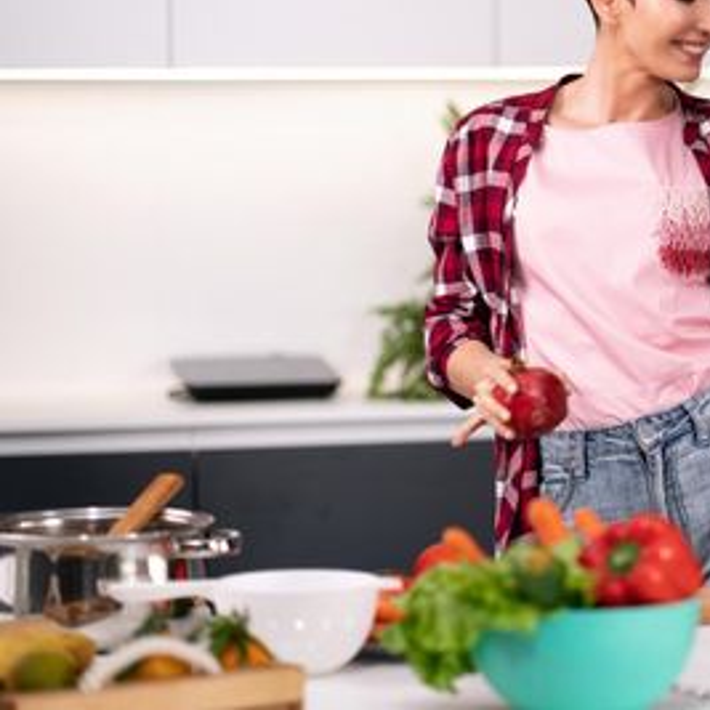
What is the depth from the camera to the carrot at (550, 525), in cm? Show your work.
Edges: (532, 500), (558, 543)
Physical size across the view ≈ 4.4 cm
Size in pixels = √((558 - 532)² + (543 - 500)²) = 50 px
Focal length ≈ 2380 px
Distance from the camera = focal length × physical size / size in pixels = 2380 × 4.4 / 50 = 209.4 cm
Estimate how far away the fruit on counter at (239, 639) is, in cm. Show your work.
Edges: (215, 615), (253, 668)
Physical size across the view ≈ 5.6 cm
Size in pixels = √((253 - 215)² + (668 - 615)²) = 65 px
Distance from the camera = focal length × physical size / size in pixels = 2380 × 5.6 / 65 = 205.0 cm
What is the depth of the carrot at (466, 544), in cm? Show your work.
Edges: (446, 528), (482, 560)
Physical size across the view ≈ 4.2 cm
Size in pixels = √((482 - 446)² + (560 - 528)²) = 48 px
Distance from the camera = focal length × physical size / size in pixels = 2380 × 4.2 / 48 = 208.2 cm
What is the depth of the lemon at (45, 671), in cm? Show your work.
Edges: (10, 673), (82, 668)
Physical size across the view ≈ 5.8 cm
Size in pixels = √((82 - 10)² + (673 - 668)²) = 72 px
Distance from the camera = focal length × physical size / size in pixels = 2380 × 5.8 / 72 = 191.7 cm
